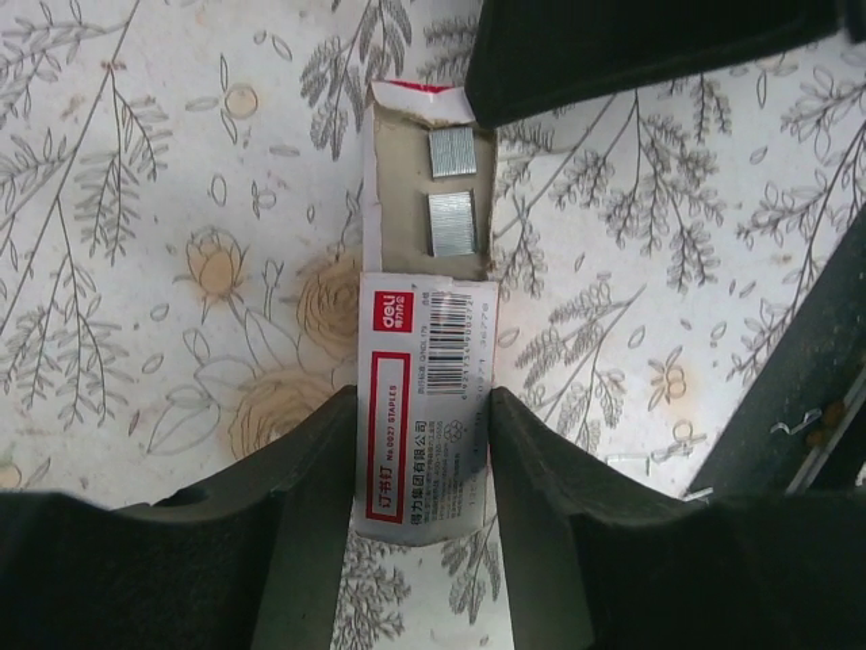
Prompt: Can u tell how long the staple box is
Response: Somewhere around 5 in.

Prompt: Tell me if the staple box would slide into a 1.8 in opening without touching the sides. Reply YES or NO.
Response: YES

Prompt: Give the depth of the staple box relative to the camera.
Response: Looks like 5 in.

